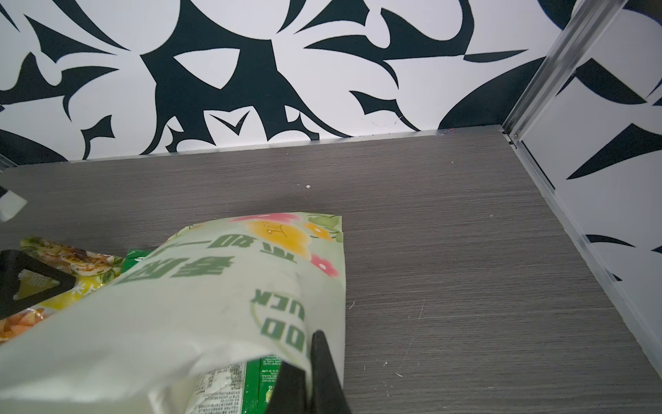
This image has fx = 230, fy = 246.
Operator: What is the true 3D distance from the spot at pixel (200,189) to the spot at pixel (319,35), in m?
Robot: About 0.337 m.
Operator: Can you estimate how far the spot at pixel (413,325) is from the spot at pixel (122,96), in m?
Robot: About 0.632 m.
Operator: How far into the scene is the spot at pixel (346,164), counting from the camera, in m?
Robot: About 0.459 m.
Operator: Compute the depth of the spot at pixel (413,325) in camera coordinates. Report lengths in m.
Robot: About 0.300 m.
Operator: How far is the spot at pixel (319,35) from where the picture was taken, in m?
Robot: About 0.379 m.
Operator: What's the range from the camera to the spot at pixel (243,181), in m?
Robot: About 0.457 m.
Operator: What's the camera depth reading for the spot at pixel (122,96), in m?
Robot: About 0.452 m.
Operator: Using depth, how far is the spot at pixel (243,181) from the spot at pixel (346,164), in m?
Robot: About 0.206 m.
